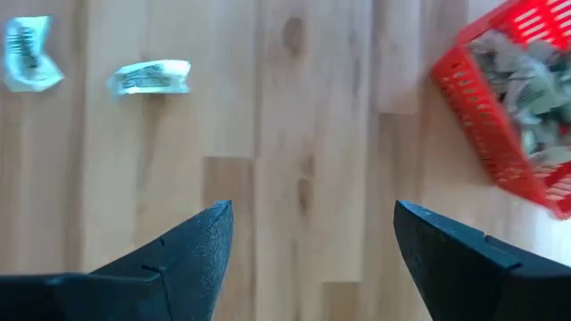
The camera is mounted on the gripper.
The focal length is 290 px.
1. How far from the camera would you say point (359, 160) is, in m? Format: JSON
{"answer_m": 0.241}
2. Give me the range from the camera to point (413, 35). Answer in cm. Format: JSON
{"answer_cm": 24.5}
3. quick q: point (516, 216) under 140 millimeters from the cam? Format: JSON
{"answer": false}
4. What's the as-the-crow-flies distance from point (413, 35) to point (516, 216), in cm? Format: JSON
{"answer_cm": 18.7}
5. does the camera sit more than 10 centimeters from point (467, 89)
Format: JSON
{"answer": true}
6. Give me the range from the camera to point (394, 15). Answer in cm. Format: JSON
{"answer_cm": 24.3}
